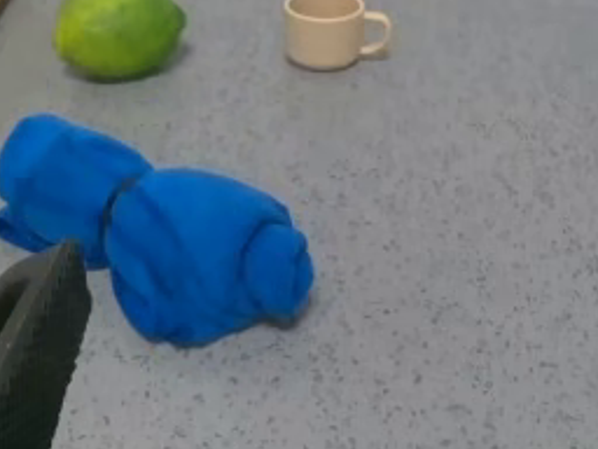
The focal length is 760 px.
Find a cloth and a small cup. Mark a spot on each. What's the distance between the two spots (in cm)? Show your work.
Cloth: at (202, 249), depth ≈ 32.7 cm
Small cup: at (325, 10), depth ≈ 53.4 cm
Offset in the image plane ≈ 19.4 cm
Depth offset = 53.4 − 32.7 = 20.7 cm
Straight-line distance = √(offset in the image plane² + depth offset²) = √(19.4² + 20.7²) = 28.4 cm
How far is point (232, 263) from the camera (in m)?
0.327
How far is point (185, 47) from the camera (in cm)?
55.2
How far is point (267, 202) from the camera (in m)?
0.344
